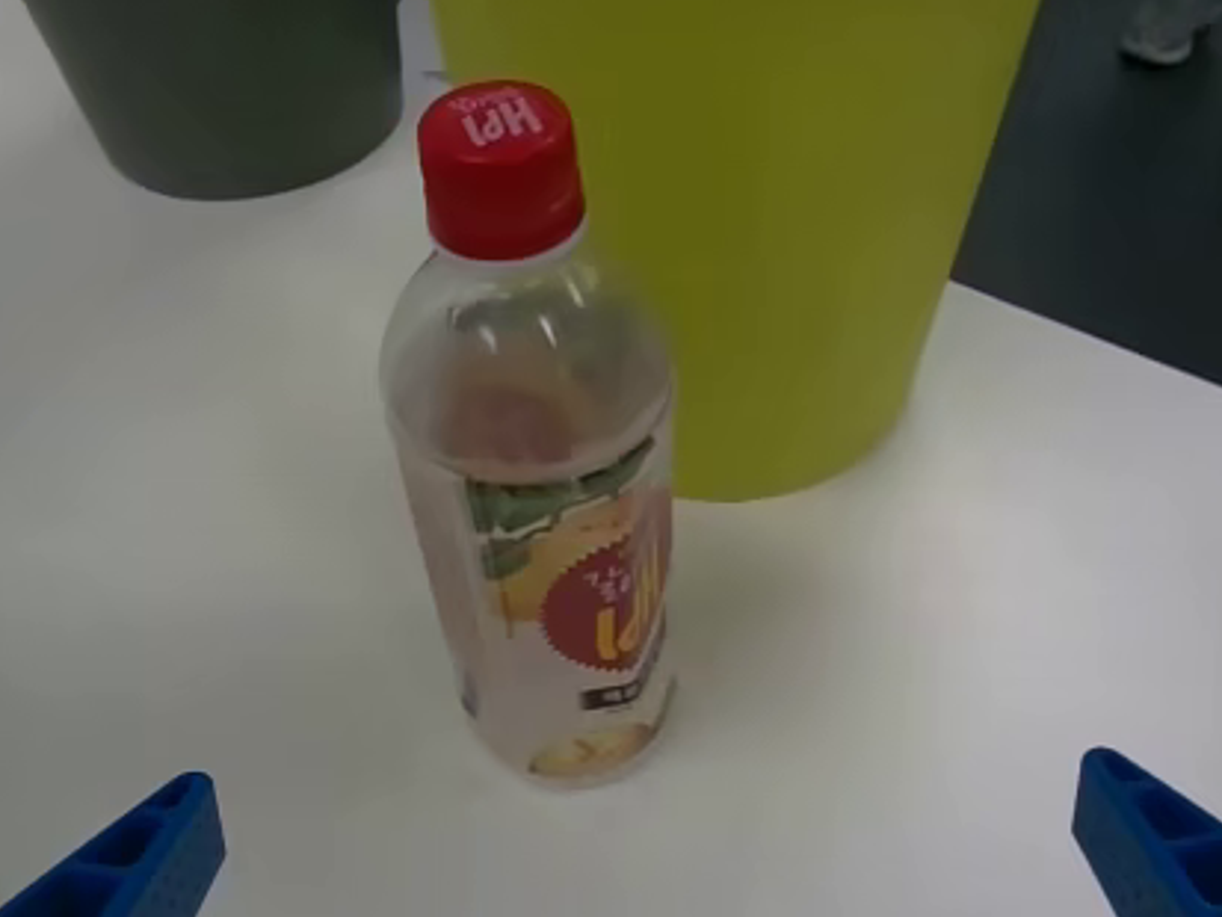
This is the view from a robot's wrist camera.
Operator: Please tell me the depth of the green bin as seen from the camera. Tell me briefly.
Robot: In this image, the depth of the green bin is roughly 0.285 m.
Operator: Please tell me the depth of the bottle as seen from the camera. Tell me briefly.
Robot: In this image, the depth of the bottle is roughly 0.251 m.
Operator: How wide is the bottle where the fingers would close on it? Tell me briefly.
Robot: The bottle is approximately 0.063 m in width.
